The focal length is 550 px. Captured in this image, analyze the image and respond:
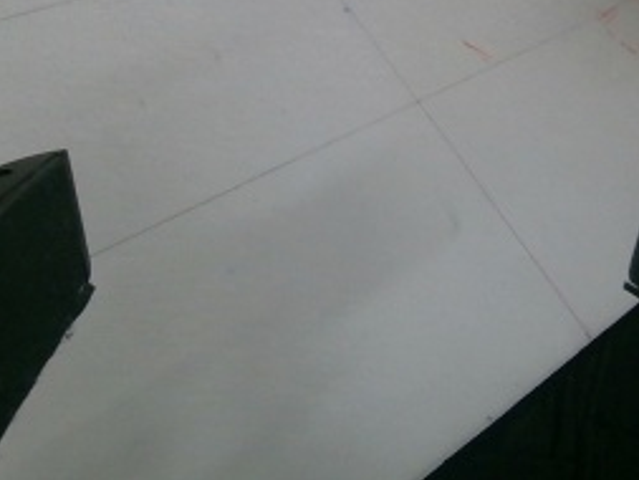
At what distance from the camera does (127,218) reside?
0.169 m

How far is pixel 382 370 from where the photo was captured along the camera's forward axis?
0.170 meters

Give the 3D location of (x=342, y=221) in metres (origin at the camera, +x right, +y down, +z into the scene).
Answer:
(0.008, -0.007, 0.185)

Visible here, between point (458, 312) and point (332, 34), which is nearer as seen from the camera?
point (458, 312)

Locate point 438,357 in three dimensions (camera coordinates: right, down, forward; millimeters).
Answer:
(38, 37, 175)

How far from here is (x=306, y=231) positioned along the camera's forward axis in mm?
181

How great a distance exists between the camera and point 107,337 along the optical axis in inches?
6.10

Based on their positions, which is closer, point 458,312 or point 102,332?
point 102,332

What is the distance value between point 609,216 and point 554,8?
10.4 centimetres

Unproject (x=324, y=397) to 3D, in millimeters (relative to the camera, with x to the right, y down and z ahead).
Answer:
(2, 46, 163)

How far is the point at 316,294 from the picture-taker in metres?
0.174

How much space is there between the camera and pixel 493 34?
0.765 ft

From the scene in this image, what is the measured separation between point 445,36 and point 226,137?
0.106 metres

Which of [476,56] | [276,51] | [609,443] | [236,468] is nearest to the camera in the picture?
[236,468]

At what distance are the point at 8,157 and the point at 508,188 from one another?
0.563 ft

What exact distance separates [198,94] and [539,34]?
0.506 ft

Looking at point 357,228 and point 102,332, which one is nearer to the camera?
point 102,332

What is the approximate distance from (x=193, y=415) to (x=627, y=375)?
0.146 metres

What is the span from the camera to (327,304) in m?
0.173

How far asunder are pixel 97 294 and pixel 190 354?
0.032 m

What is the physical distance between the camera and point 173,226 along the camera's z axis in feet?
0.562

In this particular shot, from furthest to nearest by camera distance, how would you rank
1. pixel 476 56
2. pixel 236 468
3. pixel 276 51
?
pixel 476 56 → pixel 276 51 → pixel 236 468

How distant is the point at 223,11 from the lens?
0.677 ft
